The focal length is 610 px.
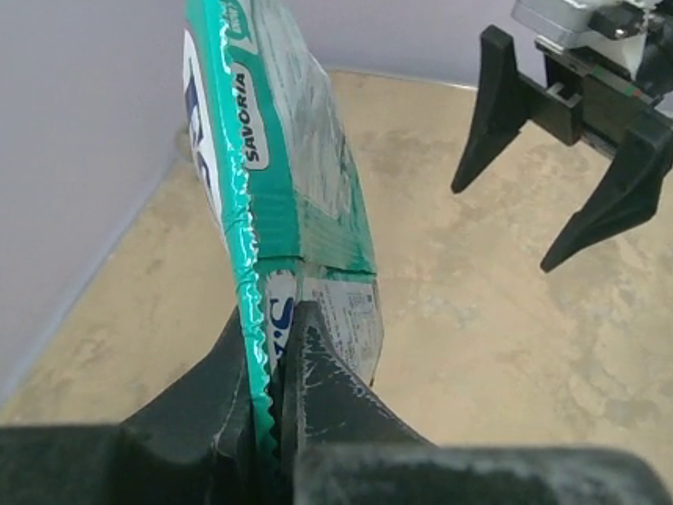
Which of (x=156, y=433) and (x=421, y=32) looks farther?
(x=421, y=32)

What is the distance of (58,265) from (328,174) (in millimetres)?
667

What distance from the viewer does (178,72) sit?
2.801 feet

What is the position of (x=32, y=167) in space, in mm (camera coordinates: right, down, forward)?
(-345, -97, 671)

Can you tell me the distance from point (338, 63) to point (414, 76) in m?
0.134

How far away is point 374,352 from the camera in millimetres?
195

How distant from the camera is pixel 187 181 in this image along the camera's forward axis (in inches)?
33.41

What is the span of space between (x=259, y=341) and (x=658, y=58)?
1.150 ft

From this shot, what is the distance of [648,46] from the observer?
357mm

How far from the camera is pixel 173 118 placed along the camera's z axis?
86.4 centimetres

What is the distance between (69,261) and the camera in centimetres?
75.3

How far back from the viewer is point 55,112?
0.682 metres

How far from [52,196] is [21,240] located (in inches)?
2.46

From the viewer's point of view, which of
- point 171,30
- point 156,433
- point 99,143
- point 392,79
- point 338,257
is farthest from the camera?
point 392,79

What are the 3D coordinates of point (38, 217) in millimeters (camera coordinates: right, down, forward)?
(-348, -41, 696)

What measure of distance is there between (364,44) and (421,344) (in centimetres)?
50.9

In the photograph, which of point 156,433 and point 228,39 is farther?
point 228,39

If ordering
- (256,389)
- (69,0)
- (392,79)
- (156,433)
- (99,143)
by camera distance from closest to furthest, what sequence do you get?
(156,433) < (256,389) < (69,0) < (99,143) < (392,79)

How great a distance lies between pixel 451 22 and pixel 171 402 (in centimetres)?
85.3

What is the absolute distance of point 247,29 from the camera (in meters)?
0.121

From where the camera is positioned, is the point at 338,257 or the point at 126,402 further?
the point at 126,402

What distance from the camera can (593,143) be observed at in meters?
0.414

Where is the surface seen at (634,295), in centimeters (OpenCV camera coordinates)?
(31.1, 4.4, 65.0)
